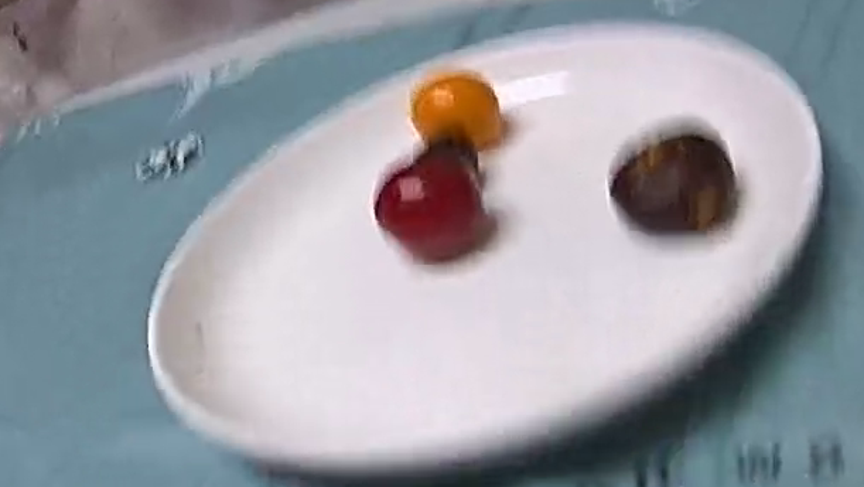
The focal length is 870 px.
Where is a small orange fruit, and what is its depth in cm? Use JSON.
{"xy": [454, 106], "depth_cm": 36.6}
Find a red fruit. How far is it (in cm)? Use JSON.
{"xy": [427, 205], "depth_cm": 31.3}
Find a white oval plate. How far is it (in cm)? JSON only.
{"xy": [347, 377], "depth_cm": 30.4}
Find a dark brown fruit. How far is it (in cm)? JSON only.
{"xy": [675, 183], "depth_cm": 26.9}
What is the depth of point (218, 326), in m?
0.346
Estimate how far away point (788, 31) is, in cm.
35.0
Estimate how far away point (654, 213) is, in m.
0.274
